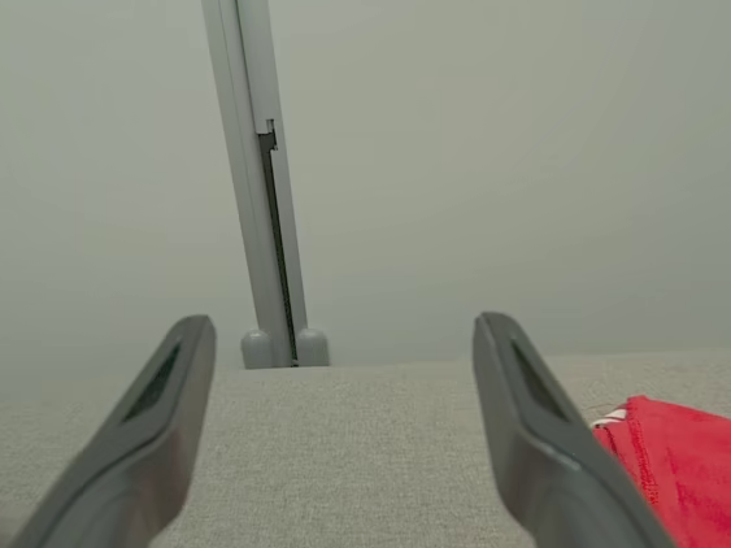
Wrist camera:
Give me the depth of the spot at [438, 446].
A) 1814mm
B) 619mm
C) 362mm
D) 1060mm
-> C) 362mm
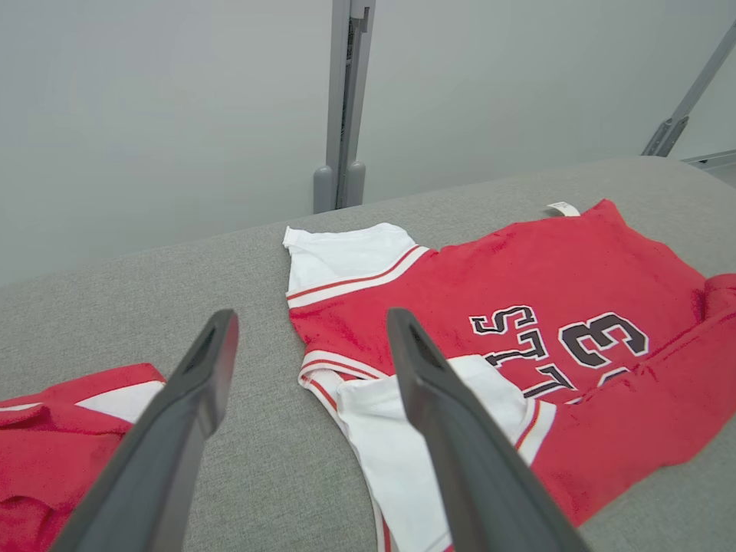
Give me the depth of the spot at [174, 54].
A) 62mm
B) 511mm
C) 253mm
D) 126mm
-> B) 511mm
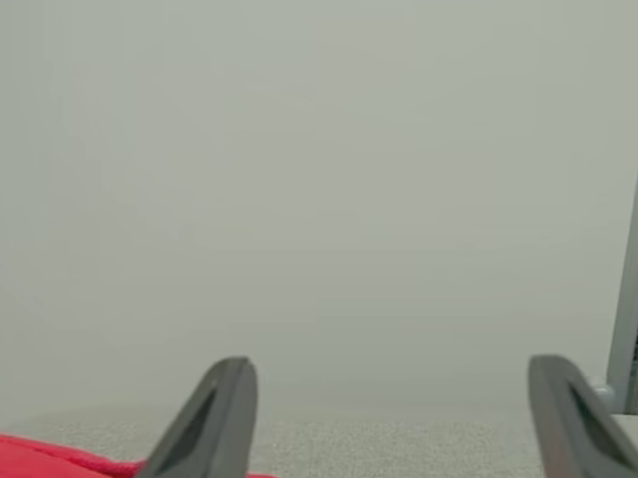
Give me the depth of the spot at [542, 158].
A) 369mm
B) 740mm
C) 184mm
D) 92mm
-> B) 740mm
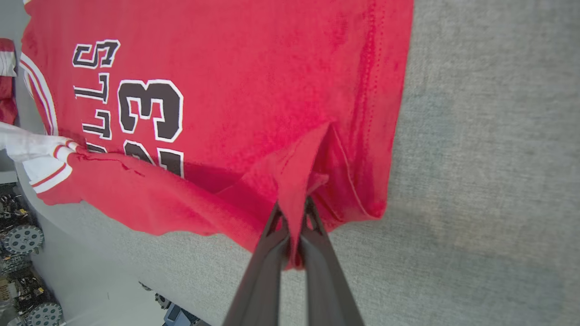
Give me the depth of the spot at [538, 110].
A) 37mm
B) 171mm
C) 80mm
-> C) 80mm
